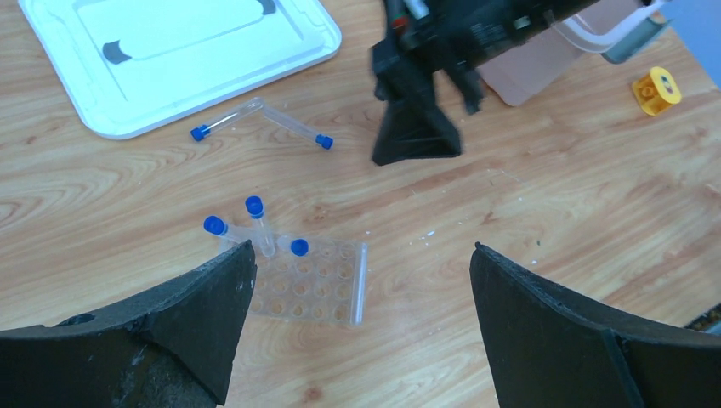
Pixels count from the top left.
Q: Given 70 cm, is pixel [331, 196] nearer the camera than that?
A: Yes.
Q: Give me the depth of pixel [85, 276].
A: 32.2 cm.
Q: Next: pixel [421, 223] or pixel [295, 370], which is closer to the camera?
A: Pixel [295, 370].
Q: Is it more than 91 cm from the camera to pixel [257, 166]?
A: No.
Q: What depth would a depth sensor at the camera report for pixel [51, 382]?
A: 5.4 cm.
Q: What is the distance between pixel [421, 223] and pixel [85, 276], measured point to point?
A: 32.3 cm.
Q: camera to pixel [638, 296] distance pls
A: 43.0 cm.
